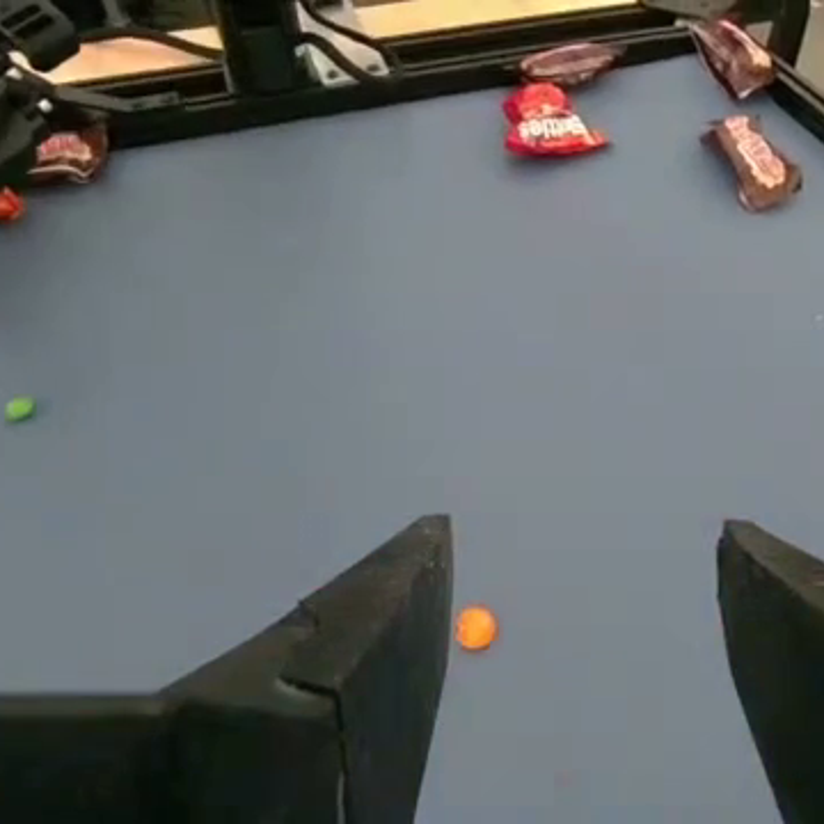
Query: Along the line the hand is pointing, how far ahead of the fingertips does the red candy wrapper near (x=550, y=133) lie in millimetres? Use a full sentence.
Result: Along the gripper's pointing direction, the red candy wrapper near (x=550, y=133) lies ahead of the fingertips by 436mm.
